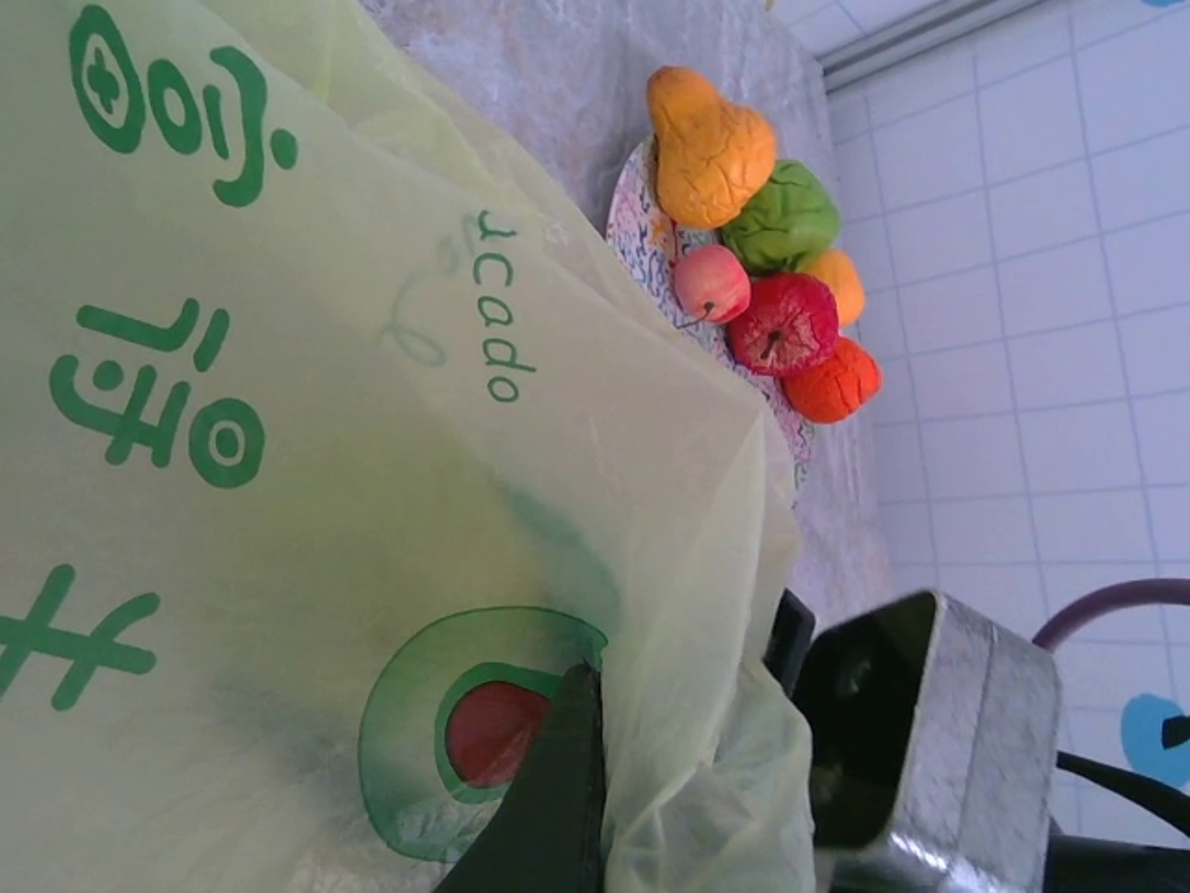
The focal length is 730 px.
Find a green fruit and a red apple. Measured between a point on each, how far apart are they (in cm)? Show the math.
Green fruit: pixel (787, 224), depth ≈ 42.7 cm
Red apple: pixel (713, 287), depth ≈ 38.8 cm
Difference in the image plane ≈ 6.8 cm
Depth difference = 42.7 - 38.8 = 3.9 cm
Straight-line distance = √(difference in the image plane² + depth difference²) = √(6.8² + 3.9²) = 7.8 cm
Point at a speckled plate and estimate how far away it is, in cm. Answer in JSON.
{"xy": [646, 240], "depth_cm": 39.7}
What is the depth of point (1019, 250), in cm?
65.5
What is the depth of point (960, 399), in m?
0.690
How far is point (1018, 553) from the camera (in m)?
0.668
